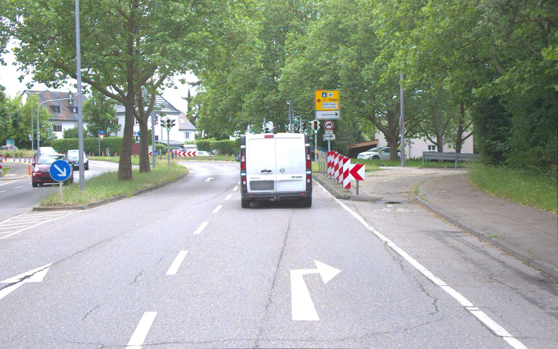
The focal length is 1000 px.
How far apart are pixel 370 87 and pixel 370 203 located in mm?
49853

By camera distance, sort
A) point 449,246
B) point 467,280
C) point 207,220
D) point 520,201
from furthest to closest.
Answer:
point 520,201
point 207,220
point 449,246
point 467,280

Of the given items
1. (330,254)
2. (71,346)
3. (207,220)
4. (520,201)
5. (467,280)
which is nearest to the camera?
(71,346)

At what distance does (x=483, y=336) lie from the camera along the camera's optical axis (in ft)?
27.8

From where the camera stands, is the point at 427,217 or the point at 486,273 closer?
the point at 486,273

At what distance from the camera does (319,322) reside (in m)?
9.01

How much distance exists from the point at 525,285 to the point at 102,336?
18.1 feet

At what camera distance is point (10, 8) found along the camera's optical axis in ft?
123

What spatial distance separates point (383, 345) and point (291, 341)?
2.42 feet

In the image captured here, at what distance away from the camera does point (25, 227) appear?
2066 cm

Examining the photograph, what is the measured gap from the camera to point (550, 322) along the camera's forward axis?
917 centimetres

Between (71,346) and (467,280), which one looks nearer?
(71,346)

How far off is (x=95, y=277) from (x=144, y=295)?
5.64 feet

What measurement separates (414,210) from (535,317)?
15.6 meters

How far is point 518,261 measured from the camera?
1402 centimetres

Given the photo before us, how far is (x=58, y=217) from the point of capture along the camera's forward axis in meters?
23.4

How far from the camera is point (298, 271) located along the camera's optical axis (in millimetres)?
12685

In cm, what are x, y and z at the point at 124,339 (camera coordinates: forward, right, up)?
(824, -126, -139)

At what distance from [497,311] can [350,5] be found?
7100 cm

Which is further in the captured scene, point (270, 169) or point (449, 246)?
point (270, 169)

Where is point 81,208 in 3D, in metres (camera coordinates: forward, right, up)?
(26.87, -5.27, -0.99)

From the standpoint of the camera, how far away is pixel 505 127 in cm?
3721

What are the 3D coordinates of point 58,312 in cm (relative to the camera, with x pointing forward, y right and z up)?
(963, -211, -136)
